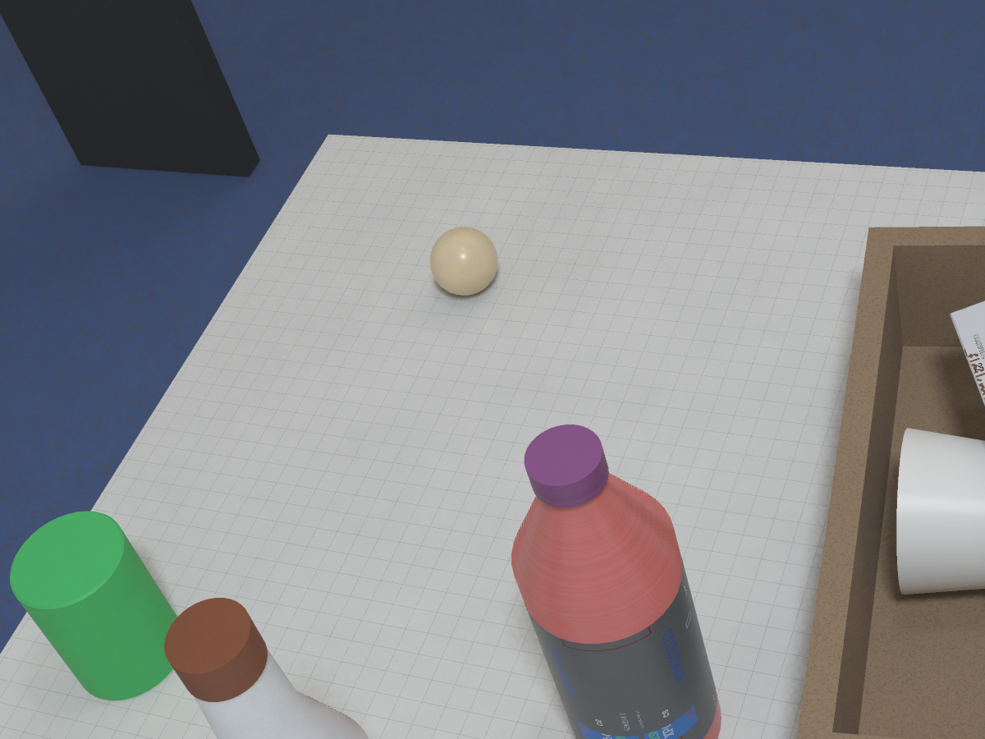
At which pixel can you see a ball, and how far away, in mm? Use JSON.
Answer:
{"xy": [464, 260], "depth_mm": 953}

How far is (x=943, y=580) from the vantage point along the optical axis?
2.386ft

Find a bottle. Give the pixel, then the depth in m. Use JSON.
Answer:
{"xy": [610, 598], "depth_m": 0.639}

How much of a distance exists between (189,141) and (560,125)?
0.509 m

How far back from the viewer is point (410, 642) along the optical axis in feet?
2.686

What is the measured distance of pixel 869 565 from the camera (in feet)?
2.465

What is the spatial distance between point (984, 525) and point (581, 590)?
19.0 centimetres

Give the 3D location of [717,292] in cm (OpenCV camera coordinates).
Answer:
(12.6, -4.3, 93.4)

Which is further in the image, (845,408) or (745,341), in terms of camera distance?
(745,341)

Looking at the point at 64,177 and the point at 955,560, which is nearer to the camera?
the point at 955,560

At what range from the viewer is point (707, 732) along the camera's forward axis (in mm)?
728

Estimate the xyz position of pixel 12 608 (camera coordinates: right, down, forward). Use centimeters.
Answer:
(-53.2, 26.4, 185.2)

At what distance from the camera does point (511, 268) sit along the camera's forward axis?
98.9 centimetres

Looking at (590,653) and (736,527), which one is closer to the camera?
(590,653)

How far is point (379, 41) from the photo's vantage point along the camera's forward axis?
2452 millimetres

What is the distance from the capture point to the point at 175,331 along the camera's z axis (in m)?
2.111

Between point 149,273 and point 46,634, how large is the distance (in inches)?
56.80

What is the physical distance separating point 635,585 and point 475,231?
0.367m

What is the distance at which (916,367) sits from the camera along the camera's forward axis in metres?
0.858
